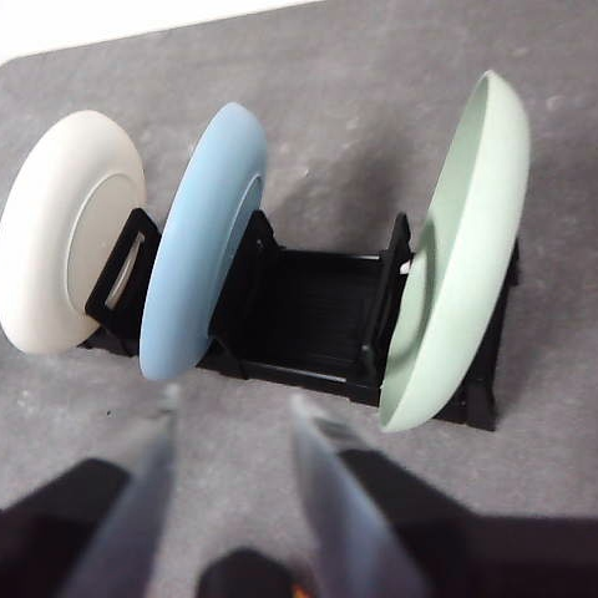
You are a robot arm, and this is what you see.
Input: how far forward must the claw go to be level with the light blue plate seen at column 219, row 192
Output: approximately 7.7in
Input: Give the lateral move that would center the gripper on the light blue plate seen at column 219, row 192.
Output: 0.3in left
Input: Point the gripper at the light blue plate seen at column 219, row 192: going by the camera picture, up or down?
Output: up
